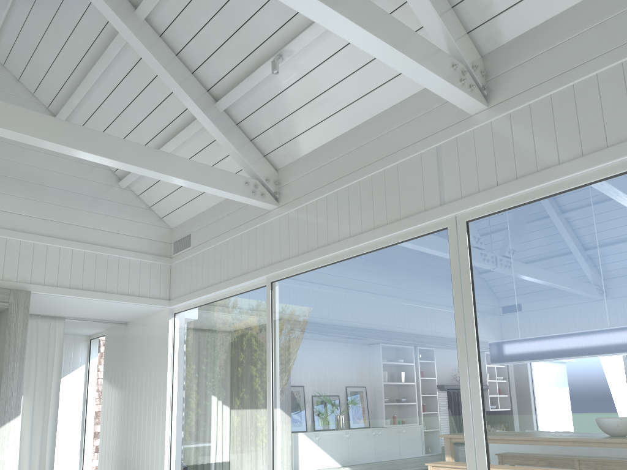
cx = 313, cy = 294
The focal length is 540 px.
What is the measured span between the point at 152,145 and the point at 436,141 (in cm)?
343

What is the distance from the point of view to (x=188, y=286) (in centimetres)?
659

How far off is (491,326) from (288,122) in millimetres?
2664

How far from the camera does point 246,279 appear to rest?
5.62 metres

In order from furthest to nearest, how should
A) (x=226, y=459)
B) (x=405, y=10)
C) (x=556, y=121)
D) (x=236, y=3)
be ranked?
(x=226, y=459) > (x=236, y=3) > (x=405, y=10) > (x=556, y=121)

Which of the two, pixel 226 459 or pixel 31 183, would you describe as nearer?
pixel 226 459

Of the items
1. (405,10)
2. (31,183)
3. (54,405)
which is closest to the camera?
(405,10)

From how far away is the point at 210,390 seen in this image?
6.06 metres

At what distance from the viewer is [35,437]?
6.83 m

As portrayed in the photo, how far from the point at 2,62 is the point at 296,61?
3777 millimetres

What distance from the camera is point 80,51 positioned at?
17.6 feet

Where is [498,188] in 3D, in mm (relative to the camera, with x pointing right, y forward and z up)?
(1202, 3514, 691)

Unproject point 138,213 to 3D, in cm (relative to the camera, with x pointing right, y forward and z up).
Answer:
(-221, 684, 103)

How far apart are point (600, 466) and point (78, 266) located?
18.2 ft

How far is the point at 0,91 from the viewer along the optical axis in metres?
5.99

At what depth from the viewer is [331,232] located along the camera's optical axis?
4.71 metres

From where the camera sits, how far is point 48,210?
6.11 m

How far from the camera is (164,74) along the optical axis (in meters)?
4.78

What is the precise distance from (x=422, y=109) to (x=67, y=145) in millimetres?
2689

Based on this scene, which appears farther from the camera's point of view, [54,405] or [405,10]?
[54,405]

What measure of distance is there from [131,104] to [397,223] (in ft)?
10.8

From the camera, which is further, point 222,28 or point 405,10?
point 222,28

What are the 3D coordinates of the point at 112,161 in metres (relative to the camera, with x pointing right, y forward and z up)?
(-1.60, 4.29, 1.06)
